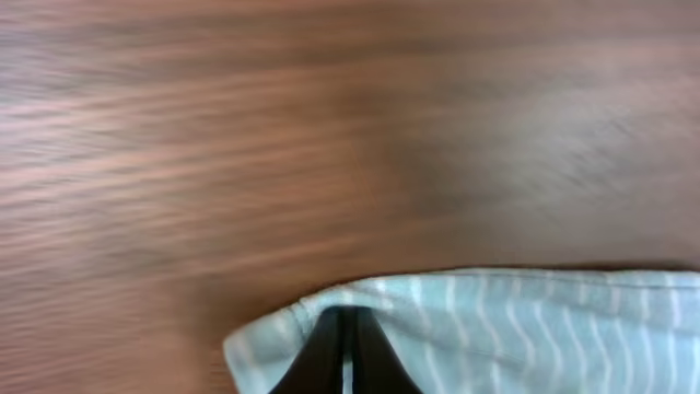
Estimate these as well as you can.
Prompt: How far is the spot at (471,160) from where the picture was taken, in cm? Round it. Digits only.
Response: 10

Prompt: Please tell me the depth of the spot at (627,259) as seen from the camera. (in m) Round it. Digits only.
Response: 0.12

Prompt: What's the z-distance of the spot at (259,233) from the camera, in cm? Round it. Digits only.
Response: 9

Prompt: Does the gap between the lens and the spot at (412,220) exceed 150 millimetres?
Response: Nope.

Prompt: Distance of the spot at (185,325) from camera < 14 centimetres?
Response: Yep.

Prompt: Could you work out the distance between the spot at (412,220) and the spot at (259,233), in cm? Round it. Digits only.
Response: 4

